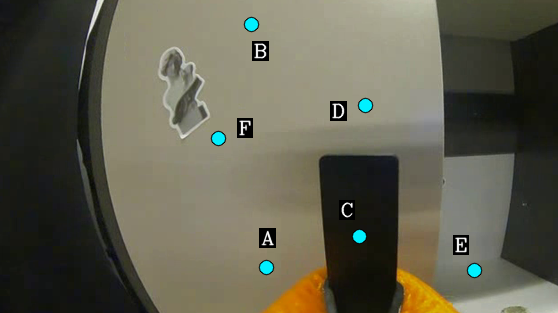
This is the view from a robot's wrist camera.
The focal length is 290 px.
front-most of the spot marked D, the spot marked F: The spot marked D.
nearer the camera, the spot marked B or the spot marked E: The spot marked B.
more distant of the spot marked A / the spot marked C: The spot marked A.
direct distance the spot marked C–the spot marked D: 9 centimetres.
